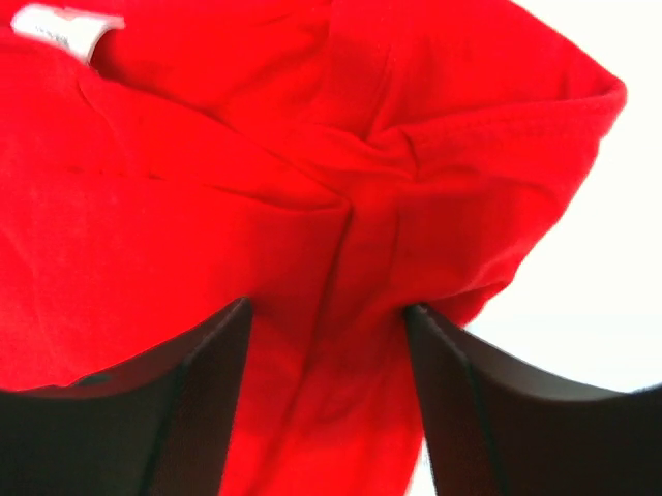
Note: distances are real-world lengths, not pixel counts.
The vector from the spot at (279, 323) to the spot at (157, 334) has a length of 4.9 centimetres.
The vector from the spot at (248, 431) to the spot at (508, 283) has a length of 11.2 centimetres.
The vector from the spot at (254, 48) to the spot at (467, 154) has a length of 7.9 centimetres.
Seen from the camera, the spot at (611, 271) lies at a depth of 13.9 centimetres.
